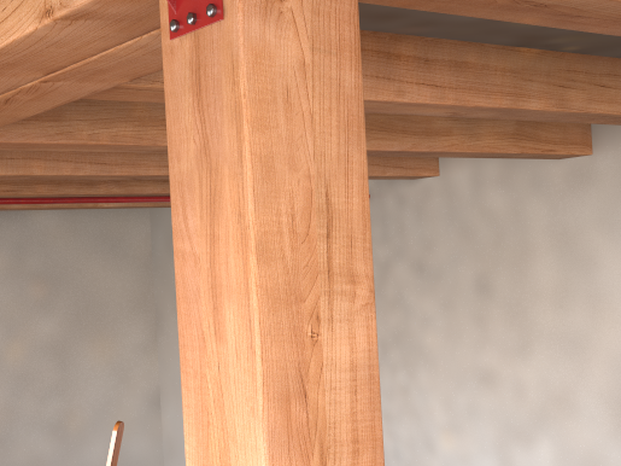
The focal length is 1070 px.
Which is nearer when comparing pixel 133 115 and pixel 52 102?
pixel 52 102

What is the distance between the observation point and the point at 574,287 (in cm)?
739

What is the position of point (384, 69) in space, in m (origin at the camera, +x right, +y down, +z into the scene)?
(0.28, -0.63, 4.15)

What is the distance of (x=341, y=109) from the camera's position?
2102 mm

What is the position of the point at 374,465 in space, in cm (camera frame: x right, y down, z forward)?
(13, 46, 210)

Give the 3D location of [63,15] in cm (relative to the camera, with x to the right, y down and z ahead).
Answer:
(-53, -47, 231)

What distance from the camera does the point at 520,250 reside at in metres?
7.77

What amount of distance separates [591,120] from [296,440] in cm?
361

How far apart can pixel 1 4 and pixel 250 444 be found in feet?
4.17

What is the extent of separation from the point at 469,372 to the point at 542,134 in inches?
84.6

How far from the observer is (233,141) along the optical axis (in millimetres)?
1996

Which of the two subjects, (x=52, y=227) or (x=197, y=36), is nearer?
(x=197, y=36)

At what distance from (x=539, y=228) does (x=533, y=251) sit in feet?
0.57

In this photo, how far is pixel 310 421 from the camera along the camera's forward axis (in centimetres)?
201

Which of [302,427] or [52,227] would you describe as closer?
[302,427]

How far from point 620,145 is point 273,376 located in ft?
18.3

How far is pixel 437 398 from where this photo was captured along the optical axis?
850 centimetres

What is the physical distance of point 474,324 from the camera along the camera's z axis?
816cm

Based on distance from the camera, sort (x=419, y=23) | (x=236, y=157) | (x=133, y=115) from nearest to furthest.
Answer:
(x=236, y=157) < (x=419, y=23) < (x=133, y=115)

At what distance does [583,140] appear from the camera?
23.6ft

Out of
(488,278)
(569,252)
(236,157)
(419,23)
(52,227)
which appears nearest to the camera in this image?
(236,157)

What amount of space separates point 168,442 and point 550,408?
220 inches

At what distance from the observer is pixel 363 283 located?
2.11 m
